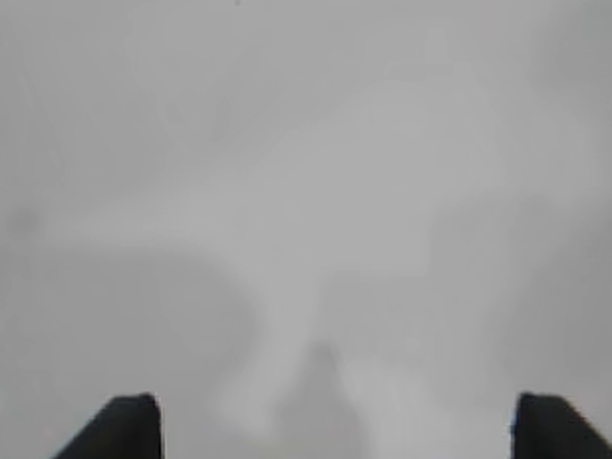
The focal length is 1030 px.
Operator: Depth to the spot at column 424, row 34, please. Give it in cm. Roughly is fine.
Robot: The depth of the spot at column 424, row 34 is 30 cm.
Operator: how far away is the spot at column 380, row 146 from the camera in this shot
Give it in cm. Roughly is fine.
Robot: The distance from the camera to the spot at column 380, row 146 comes out to 29 cm.
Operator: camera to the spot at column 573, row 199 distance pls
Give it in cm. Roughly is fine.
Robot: From the lens, the spot at column 573, row 199 is about 29 cm away.
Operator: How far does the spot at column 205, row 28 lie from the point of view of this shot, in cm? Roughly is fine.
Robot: The distance from the camera to the spot at column 205, row 28 is 30 cm.
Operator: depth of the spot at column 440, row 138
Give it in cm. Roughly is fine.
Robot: From where the picture was taken, the spot at column 440, row 138 is about 29 cm away.
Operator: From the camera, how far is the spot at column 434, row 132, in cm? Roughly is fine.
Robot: From the lens, the spot at column 434, row 132 is about 29 cm away.
